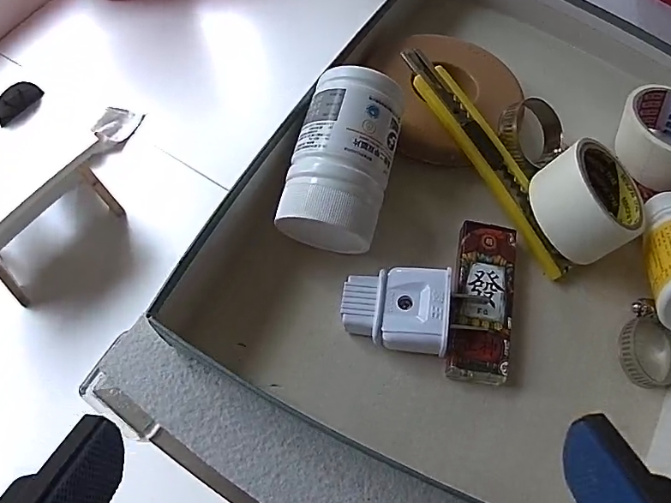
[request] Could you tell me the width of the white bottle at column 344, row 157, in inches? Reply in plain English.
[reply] About 1.5 inches, judging by the image.
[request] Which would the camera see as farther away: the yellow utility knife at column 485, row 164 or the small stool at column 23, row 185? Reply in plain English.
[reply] That's the small stool.
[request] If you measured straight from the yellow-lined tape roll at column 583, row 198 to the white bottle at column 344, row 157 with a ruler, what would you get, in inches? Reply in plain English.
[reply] That's roughly 3.7 inches.
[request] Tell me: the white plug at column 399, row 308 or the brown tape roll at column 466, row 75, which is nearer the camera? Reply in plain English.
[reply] The white plug is closer.
